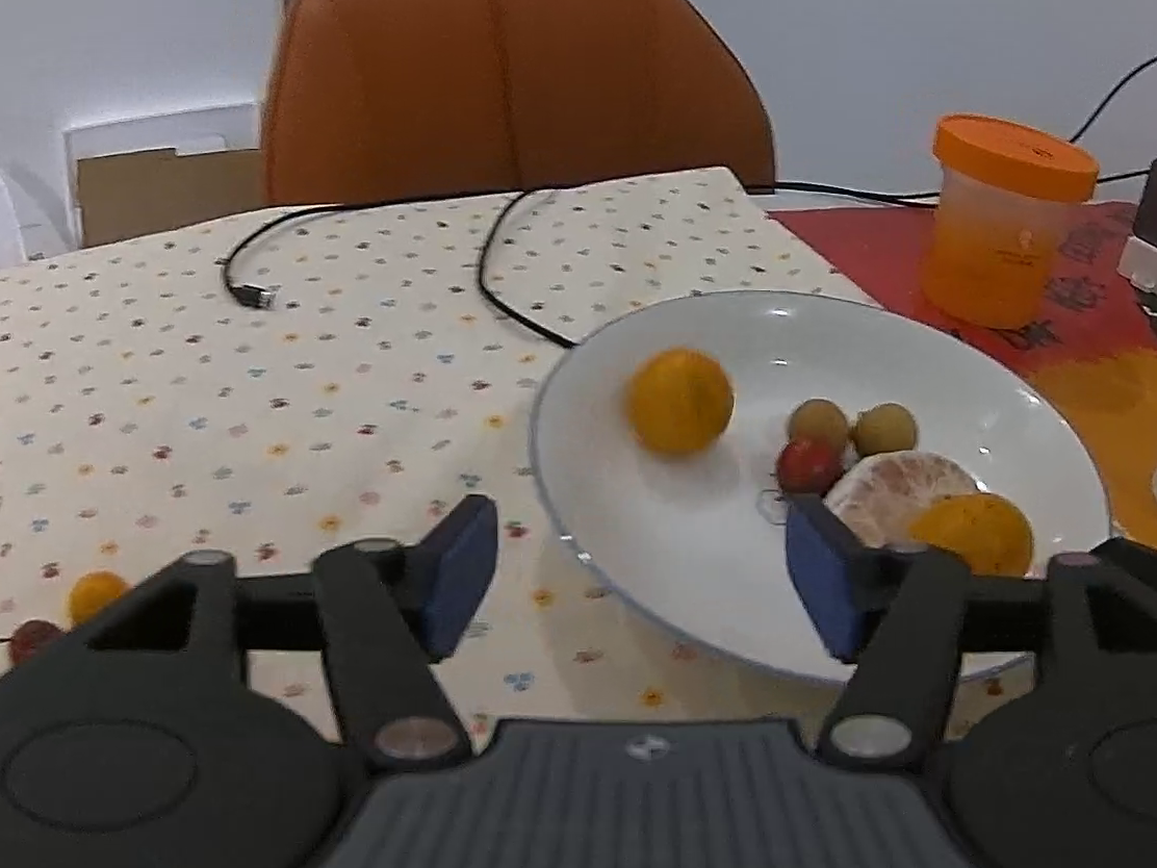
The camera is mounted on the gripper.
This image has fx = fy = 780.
[request] Which way in the image, up or down, should the robot move the white plate located at (685, 536) to put it at the small orange fruit located at (679, 401)? Answer in JSON.
[reply] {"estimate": "up"}
[request] Is the small orange fruit located at (679, 401) under 1.6 cm across? Answer in JSON.
[reply] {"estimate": false}
[request] left or right: which way must the red fruit located at (806, 466) shift to be centred horizontally in the frame? Answer in JSON.
[reply] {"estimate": "left"}
